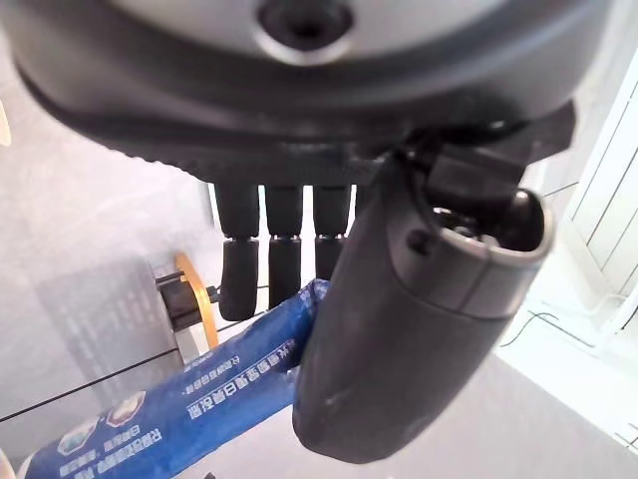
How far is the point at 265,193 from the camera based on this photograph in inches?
5.75

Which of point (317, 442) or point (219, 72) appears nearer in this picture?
point (219, 72)

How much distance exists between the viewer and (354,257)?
0.065m

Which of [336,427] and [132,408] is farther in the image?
[132,408]

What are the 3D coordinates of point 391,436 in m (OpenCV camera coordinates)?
(0.018, 0.046, 0.074)

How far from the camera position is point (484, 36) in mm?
40

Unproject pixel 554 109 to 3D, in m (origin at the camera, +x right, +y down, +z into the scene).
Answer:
(0.037, -0.022, 0.047)

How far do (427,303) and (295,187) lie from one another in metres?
0.096

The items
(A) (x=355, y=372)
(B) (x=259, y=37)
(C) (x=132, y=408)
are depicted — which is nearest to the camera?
(B) (x=259, y=37)

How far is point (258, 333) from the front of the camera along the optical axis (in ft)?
0.342

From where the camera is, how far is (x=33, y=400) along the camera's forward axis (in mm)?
470

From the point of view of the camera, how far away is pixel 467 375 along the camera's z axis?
6.2cm

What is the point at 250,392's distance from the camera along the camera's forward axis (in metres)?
0.098

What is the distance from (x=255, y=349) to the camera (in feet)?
0.334

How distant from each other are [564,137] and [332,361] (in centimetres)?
6.4

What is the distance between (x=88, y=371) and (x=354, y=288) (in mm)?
617

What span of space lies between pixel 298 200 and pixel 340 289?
8.4cm

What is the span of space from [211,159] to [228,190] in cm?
7.5

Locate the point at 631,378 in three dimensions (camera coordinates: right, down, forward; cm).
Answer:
(130.4, 53.8, 123.8)

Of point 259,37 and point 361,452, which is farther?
point 361,452

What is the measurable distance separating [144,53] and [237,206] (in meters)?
0.095

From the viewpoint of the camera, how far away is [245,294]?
156 millimetres

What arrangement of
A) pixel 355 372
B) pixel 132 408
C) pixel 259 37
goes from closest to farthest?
pixel 259 37 → pixel 355 372 → pixel 132 408
